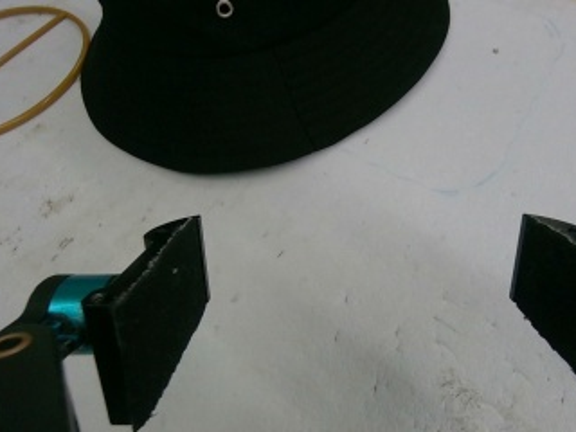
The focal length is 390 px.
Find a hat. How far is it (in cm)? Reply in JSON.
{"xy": [229, 83], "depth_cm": 22.8}
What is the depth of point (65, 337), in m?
0.068
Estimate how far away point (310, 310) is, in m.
0.187
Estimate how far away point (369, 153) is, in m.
0.229
